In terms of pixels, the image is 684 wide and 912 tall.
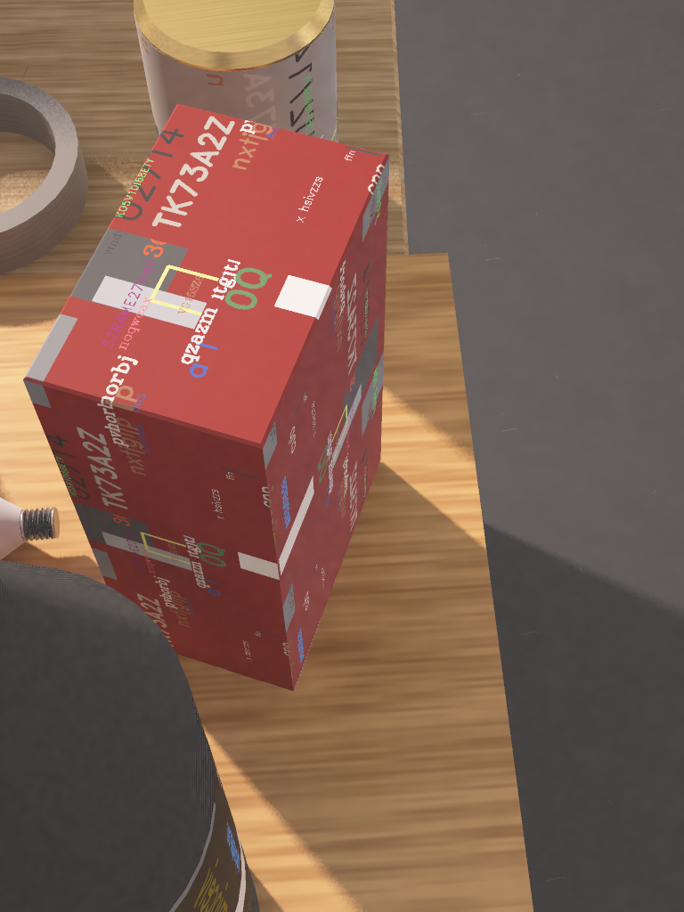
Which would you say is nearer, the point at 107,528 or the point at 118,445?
the point at 118,445

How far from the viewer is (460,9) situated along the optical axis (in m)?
1.885

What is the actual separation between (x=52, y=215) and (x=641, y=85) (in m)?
1.445

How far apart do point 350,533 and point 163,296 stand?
167 millimetres

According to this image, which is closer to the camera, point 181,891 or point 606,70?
point 181,891

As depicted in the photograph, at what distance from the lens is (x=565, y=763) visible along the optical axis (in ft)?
4.290

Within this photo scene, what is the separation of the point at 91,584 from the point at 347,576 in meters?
0.223

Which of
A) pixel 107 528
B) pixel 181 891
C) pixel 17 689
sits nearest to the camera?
pixel 17 689

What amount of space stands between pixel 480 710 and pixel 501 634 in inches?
37.68

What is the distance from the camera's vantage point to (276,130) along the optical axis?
35.1 centimetres

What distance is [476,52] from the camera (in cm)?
183.9

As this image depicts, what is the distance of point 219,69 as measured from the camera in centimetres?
45.0

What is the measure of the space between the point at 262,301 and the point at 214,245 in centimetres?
2.3

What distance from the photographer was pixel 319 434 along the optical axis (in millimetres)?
360

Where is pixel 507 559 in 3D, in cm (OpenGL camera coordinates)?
(18.5, -11.6, -142.6)

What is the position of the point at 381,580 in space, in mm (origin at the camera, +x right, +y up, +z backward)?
(14, -45, -463)

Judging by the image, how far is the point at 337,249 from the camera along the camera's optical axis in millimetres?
329

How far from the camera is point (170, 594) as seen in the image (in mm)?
401

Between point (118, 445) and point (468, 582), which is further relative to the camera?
point (468, 582)

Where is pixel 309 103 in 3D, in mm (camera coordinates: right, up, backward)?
(-12, 133, -479)

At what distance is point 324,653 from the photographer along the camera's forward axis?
1.473ft

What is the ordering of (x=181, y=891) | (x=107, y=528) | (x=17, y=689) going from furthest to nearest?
(x=107, y=528) > (x=181, y=891) > (x=17, y=689)

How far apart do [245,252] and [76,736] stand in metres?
0.156
